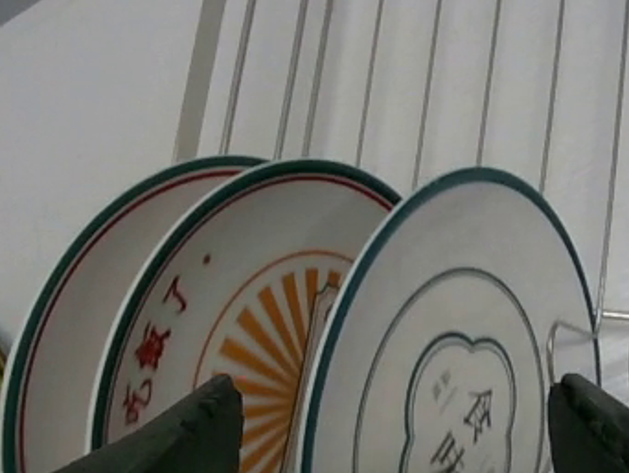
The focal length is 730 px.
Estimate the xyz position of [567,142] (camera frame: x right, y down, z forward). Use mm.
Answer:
(119, -44, 333)

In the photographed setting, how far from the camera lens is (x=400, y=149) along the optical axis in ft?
1.189

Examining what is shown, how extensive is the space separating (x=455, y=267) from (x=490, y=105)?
0.150 meters

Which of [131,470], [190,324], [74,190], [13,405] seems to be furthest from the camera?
[74,190]

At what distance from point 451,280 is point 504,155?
5.35 inches

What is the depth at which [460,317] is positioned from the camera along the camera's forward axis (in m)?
0.233

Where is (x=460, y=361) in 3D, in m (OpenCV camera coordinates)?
(0.048, 0.041, 0.233)

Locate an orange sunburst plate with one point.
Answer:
(221, 367)

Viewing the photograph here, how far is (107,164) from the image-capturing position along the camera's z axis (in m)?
0.423

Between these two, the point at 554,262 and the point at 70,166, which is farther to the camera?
the point at 70,166

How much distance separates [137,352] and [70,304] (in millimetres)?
25

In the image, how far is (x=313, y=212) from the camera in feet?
0.824

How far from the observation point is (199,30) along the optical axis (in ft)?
1.390

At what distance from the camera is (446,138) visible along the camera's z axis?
1.164 ft

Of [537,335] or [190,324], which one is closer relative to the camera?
[190,324]

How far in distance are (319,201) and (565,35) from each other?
0.574 ft

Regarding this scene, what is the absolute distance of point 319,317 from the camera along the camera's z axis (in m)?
0.263

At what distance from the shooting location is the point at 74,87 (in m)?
0.445
